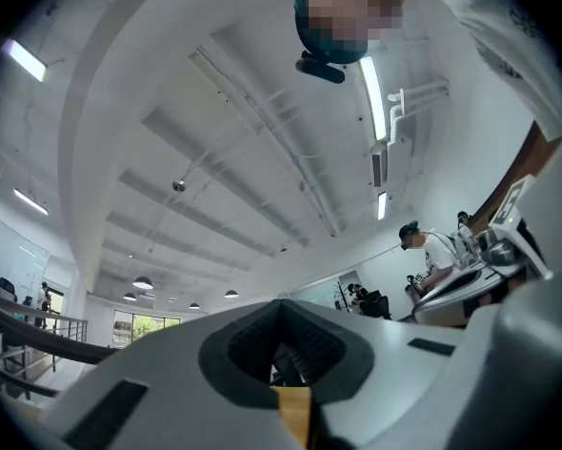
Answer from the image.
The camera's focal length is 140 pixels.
Find the depth of the point at (350,204).
A: 2.0 meters B: 3.9 meters C: 1.0 meters
B: 3.9 meters
Which one is farther, camera-wise: the point at (152,216) or the point at (180,228)?
A: the point at (152,216) B: the point at (180,228)
B: the point at (180,228)
What's the distance to the point at (223,144) from the camera position?
A: 1.5 meters B: 2.1 meters
B: 2.1 meters
What depth would a depth sensor at the camera report for the point at (378,272)?
A: 16.4 meters B: 4.0 meters C: 8.1 meters
B: 4.0 meters
From the camera's point of view, which is nearer: the point at (355,276) or the point at (331,144)?
A: the point at (355,276) B: the point at (331,144)
B: the point at (331,144)
What's the length of the vector from the point at (223,144) to the point at (152,216)?
A: 2.7 meters B: 0.6 meters C: 1.3 meters D: 5.6 meters
A: 2.7 meters
